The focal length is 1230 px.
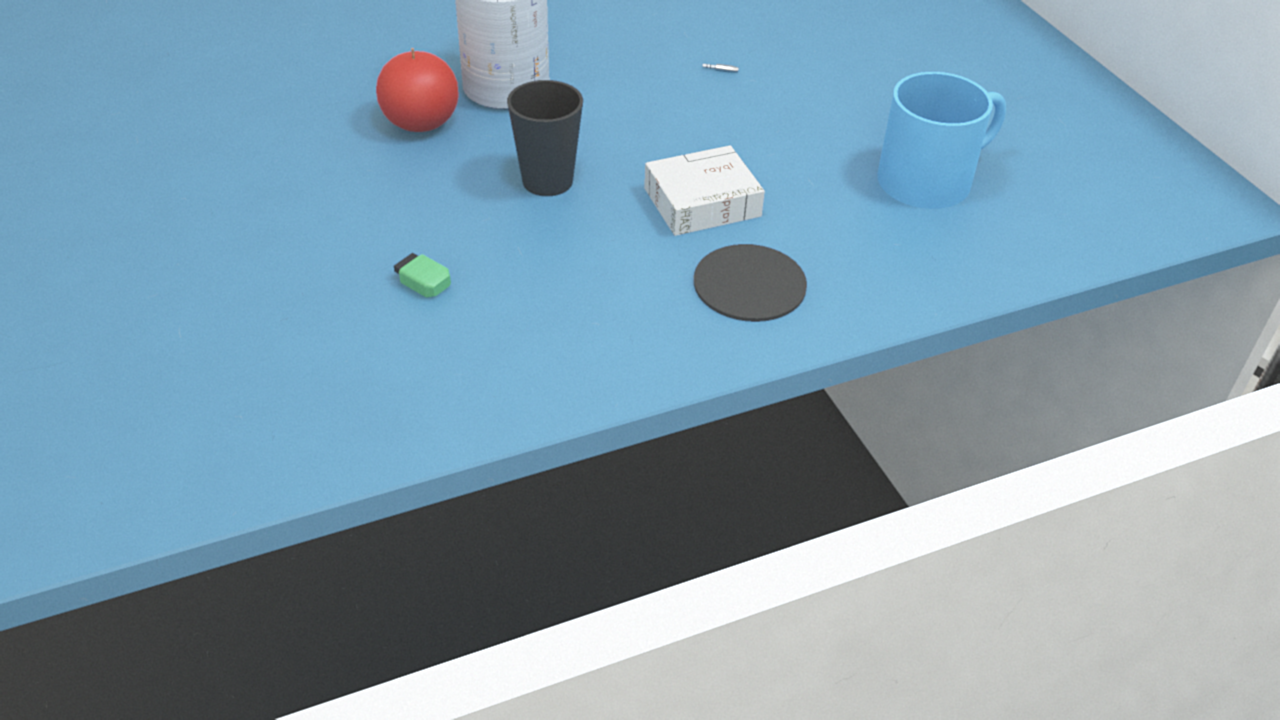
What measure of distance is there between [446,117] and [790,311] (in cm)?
38.4

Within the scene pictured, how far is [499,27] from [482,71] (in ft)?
0.17

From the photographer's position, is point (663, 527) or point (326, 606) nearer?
point (326, 606)

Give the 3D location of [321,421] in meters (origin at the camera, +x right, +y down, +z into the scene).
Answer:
(-0.232, 0.045, 0.894)

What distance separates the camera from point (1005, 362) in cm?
158.3

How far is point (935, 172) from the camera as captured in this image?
3.504 feet

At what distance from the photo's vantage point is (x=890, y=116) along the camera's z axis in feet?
3.53

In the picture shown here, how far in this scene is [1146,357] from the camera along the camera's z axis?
52.40 inches

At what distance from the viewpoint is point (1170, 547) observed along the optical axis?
1.699 ft

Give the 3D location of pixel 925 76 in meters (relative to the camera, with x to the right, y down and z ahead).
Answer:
(0.254, -0.252, 1.093)

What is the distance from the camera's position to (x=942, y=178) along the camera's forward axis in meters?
1.07

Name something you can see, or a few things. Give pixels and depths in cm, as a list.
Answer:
- box [703,190]: 105.7 cm
- plug [423,275]: 98.8 cm

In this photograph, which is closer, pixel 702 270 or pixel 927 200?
pixel 702 270

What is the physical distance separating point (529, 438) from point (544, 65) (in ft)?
1.47

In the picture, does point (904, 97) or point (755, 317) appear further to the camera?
point (904, 97)

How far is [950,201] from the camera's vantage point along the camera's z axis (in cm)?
109.4

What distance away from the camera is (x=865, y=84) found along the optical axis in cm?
124.0

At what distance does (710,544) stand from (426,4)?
3.017 ft
